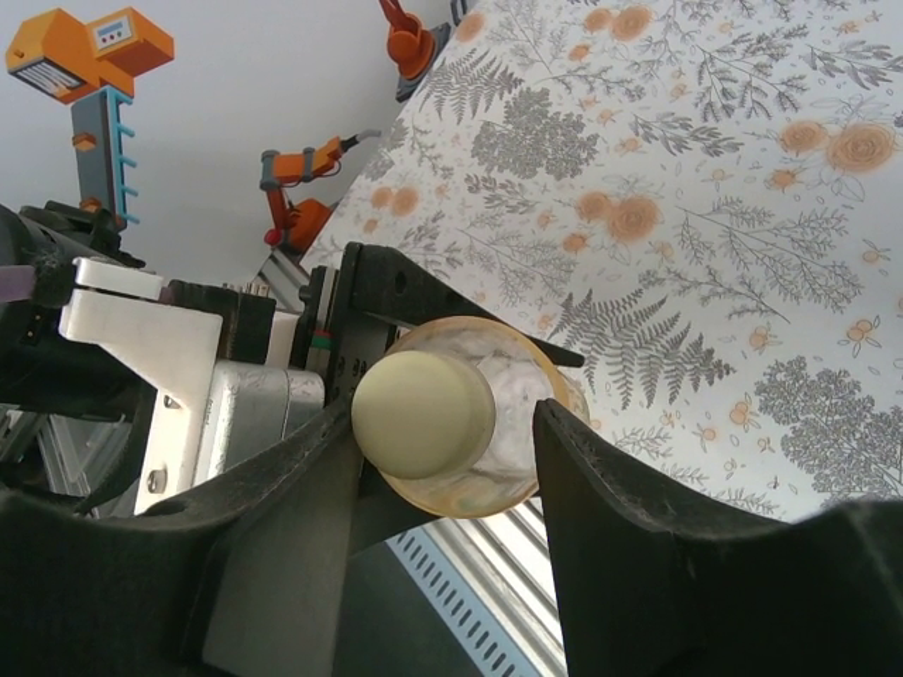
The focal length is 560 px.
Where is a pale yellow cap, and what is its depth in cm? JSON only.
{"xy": [421, 405], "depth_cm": 12.4}
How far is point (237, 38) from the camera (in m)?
0.61
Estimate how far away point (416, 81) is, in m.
0.78
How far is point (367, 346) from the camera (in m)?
0.20
